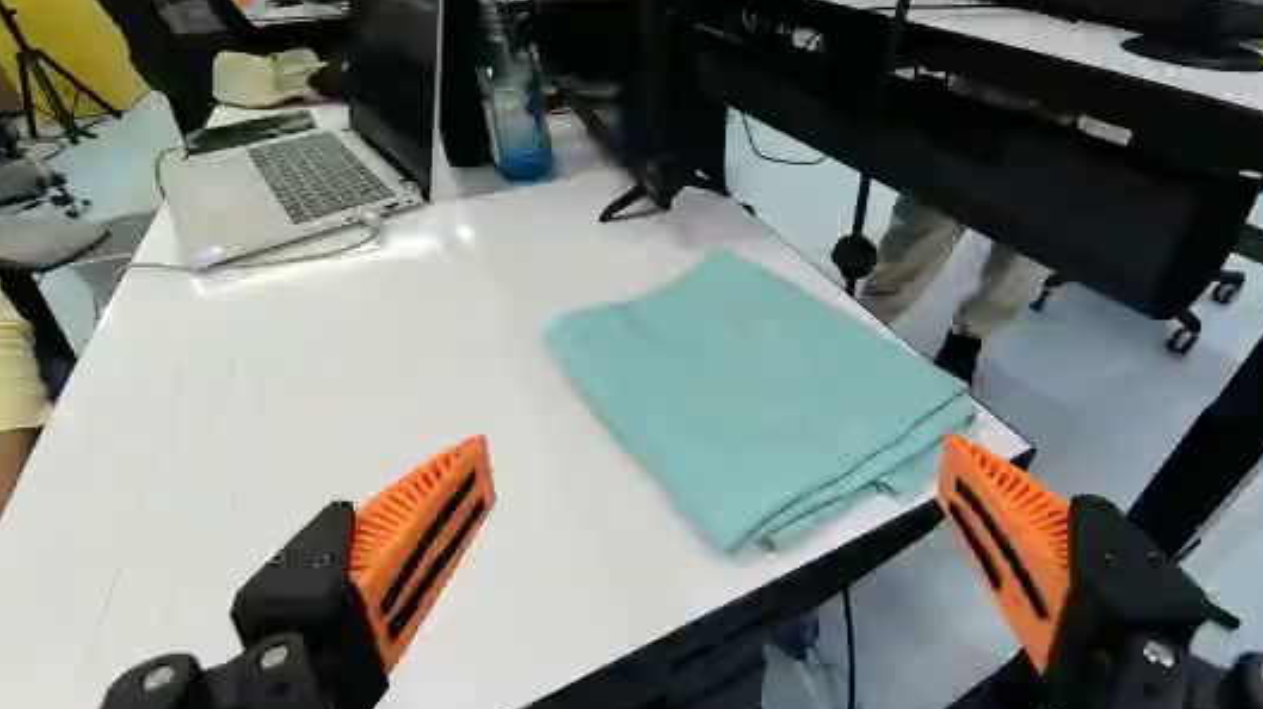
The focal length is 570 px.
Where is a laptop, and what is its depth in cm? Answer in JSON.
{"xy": [280, 192], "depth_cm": 64.8}
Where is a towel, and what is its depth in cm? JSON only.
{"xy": [772, 409], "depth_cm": 37.9}
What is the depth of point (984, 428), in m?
0.378
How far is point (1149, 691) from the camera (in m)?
0.096
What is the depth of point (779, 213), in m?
2.299
